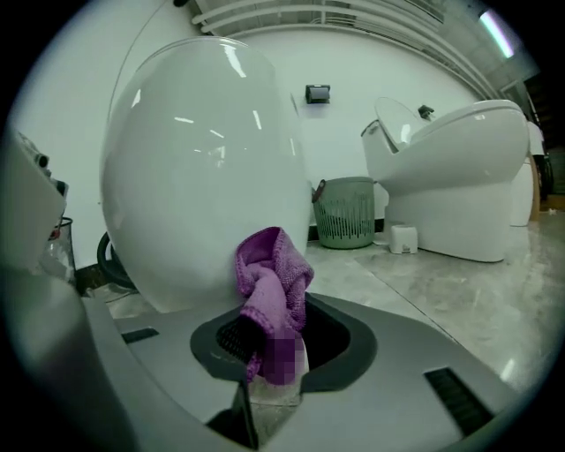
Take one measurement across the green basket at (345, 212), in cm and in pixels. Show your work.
Actual size: about 27.7 cm
Opposite edges: (315, 215), (374, 210)
Size in pixels = sqrt((374 - 315)^2 + (215 - 210)^2) = 59 px
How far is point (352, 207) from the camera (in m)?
0.533
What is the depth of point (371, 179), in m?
0.534
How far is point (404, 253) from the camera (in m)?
0.386
